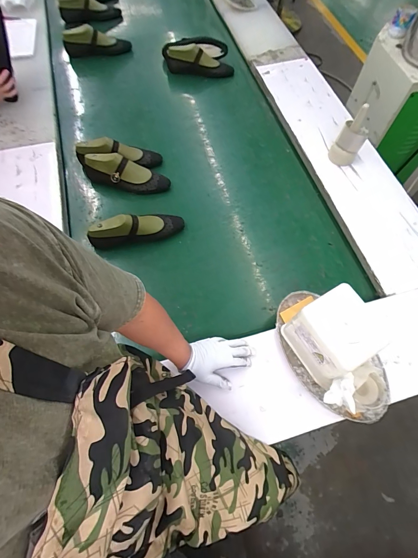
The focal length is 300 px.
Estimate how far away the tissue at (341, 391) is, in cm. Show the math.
Endpoints: (351, 372), (352, 414)
Real size ~ 8.6 cm
Size in pixels = sqrt((352 - 351)**2 + (414 - 372)**2) = 42 px
Distance from the camera = focal length * real size / size in pixels = 300 * 8.6 / 42 = 61.4 cm
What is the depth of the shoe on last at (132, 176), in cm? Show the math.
Endpoints: (83, 162), (170, 185)
Real size ~ 31.1 cm
Size in pixels = sqrt((170 - 83)**2 + (185 - 162)**2) = 90 px
Distance from the camera = focal length * real size / size in pixels = 300 * 31.1 / 90 = 103.7 cm
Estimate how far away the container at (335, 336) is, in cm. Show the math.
Endpoints: (303, 364), (377, 311)
Real size ~ 20.8 cm
Size in pixels = sqrt((377 - 303)**2 + (364 - 311)**2) = 91 px
Distance from the camera = focal length * real size / size in pixels = 300 * 20.8 / 91 = 68.6 cm
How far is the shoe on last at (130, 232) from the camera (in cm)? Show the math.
Endpoints: (87, 236), (184, 220)
Real size ~ 30.1 cm
Size in pixels = sqrt((184 - 87)**2 + (236 - 220)**2) = 98 px
Distance from the camera = focal length * real size / size in pixels = 300 * 30.1 / 98 = 92.1 cm
